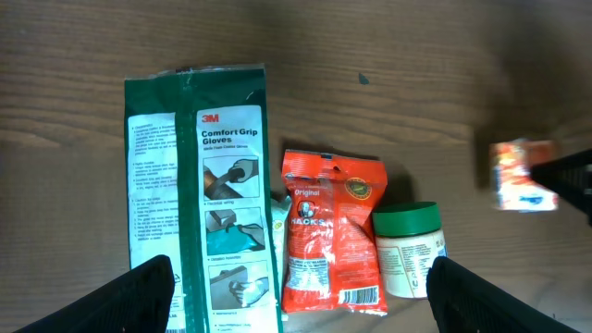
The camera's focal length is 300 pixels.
Suppose a robot must pull the green glove pack, not push it, so it ends up further off-centre in the image. Which side of the green glove pack should the gripper hold, right or left?
=> left
If the green glove pack were pushed straight away from the green-lidded jar, which way would it move from the camera's view, left or right?
=> left
Swinging the camera to the right, is the green-lidded jar lost from view earlier or later than the middle of the current shot?
=> later
